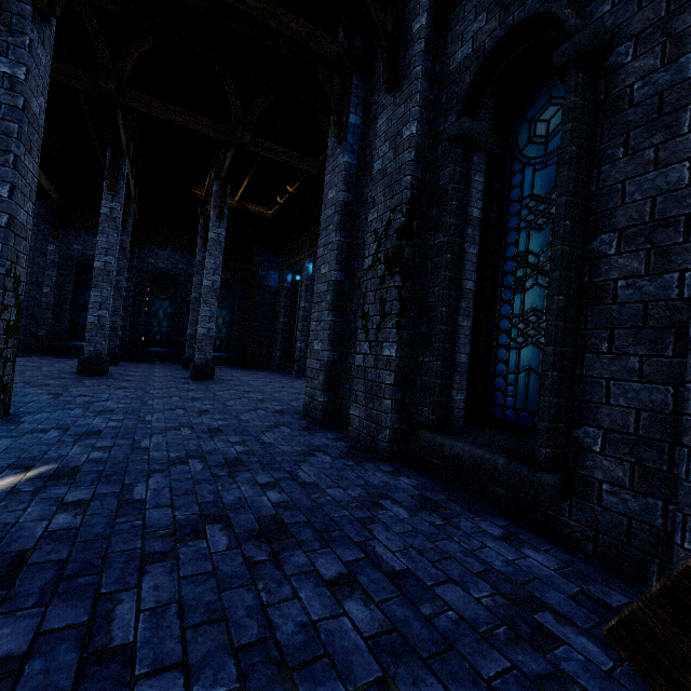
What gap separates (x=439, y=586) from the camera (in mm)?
2053

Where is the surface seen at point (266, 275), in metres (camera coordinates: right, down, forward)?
(-4.69, -4.11, 20.41)

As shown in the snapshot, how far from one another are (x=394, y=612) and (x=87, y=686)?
4.36ft

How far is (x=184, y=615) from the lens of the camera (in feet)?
5.44

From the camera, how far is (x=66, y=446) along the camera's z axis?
152 inches

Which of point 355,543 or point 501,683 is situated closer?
point 501,683

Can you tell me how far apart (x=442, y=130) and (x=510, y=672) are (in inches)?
205

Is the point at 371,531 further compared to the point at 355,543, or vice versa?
the point at 371,531

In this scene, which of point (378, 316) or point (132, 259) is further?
point (132, 259)

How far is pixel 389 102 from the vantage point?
17.0 ft

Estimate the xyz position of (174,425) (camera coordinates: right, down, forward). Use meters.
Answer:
(-2.58, 1.21, 5.21)

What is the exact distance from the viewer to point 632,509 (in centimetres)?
239

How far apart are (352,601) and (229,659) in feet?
2.19

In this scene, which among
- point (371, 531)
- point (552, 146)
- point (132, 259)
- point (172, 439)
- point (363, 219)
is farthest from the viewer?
point (132, 259)

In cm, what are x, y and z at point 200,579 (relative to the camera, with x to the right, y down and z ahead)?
(-81, 130, 192)

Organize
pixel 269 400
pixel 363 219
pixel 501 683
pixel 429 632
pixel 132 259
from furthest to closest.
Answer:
pixel 132 259 → pixel 269 400 → pixel 363 219 → pixel 429 632 → pixel 501 683

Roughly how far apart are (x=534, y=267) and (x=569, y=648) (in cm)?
318

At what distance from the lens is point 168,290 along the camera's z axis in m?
18.4

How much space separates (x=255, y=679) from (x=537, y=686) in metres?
1.18

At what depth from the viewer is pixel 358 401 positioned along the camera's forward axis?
5.12m

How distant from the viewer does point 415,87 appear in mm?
4633

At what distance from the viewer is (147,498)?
282 cm

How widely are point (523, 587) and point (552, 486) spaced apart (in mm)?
796
